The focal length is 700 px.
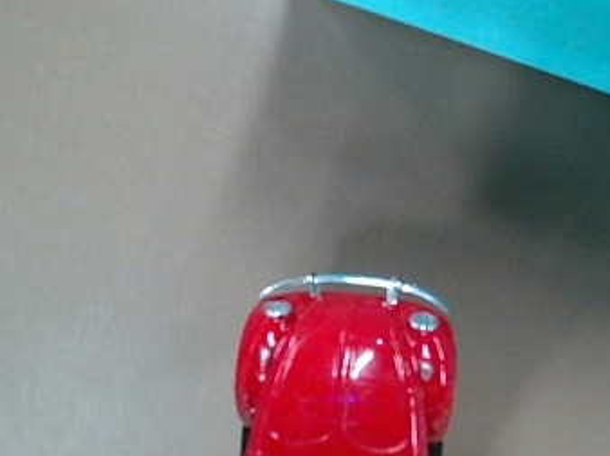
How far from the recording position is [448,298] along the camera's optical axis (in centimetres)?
20.1

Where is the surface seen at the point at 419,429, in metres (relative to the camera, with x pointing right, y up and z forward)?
(0.022, -0.038, 0.128)

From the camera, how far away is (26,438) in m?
0.209

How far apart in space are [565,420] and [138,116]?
0.154 meters

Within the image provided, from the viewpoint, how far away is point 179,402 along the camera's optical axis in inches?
8.11

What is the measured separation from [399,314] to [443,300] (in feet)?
0.204

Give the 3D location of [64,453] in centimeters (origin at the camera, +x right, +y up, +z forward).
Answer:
(-7.0, -6.6, 20.8)

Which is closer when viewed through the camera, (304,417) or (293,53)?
(304,417)

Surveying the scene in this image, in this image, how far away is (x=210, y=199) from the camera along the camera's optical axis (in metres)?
0.206

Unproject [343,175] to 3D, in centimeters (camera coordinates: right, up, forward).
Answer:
(1.2, 1.5, 20.3)

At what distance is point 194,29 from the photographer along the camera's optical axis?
0.206 metres

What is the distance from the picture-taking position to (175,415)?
0.206 metres

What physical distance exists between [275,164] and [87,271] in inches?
2.44

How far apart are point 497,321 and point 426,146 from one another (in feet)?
0.181

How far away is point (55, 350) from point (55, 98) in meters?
0.072

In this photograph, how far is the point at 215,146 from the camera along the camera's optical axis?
206 mm

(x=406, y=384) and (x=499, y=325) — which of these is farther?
(x=499, y=325)

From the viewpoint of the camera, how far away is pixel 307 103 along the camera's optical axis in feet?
0.669

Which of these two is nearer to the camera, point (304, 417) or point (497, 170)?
point (304, 417)

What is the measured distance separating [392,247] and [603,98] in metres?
0.076

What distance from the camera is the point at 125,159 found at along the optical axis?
20.7 centimetres
